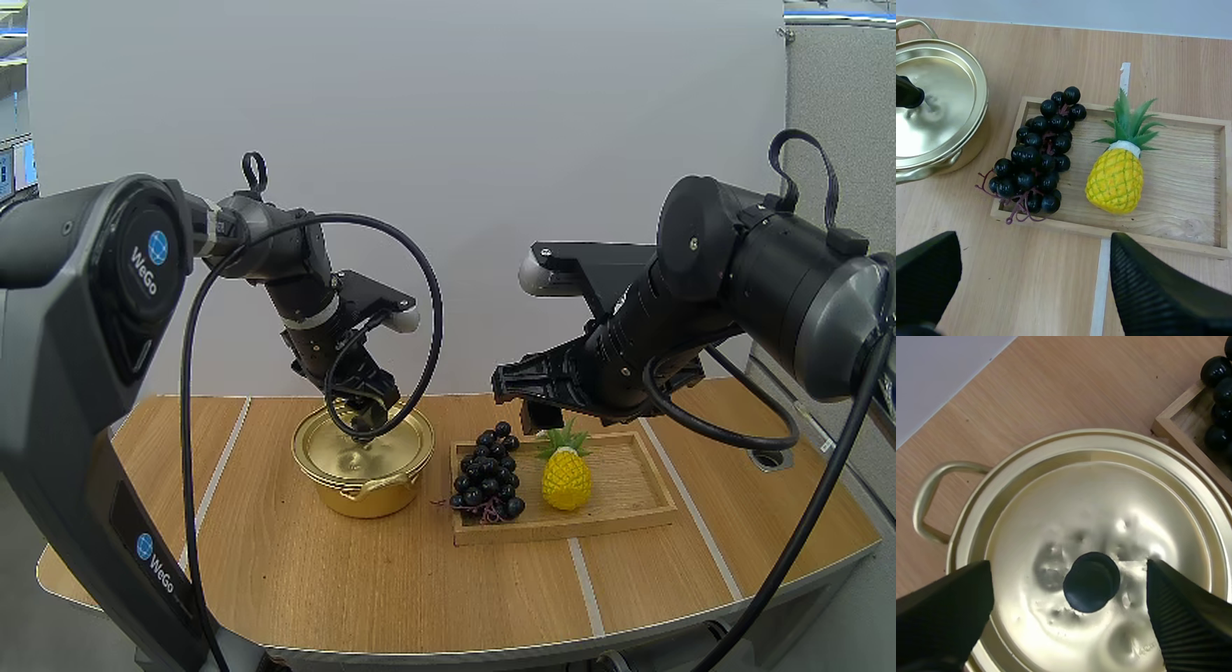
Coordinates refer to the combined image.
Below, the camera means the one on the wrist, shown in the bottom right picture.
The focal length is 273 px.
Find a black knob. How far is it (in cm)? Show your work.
Pixel: (1091, 581)
Edge pixels: (1072, 564), (1108, 600)
Size in the image = √((1108 - 1072)² + (600 - 564)²) = 51 px
Actual size ≈ 2.4 cm
Depth = focal length · actual size / size in the image = 273 · 2.4 / 51 = 12.8 cm
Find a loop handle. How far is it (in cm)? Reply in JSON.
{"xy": [928, 500], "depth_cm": 14.9}
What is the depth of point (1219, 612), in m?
0.07
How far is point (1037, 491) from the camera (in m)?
0.16
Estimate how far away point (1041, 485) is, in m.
0.16
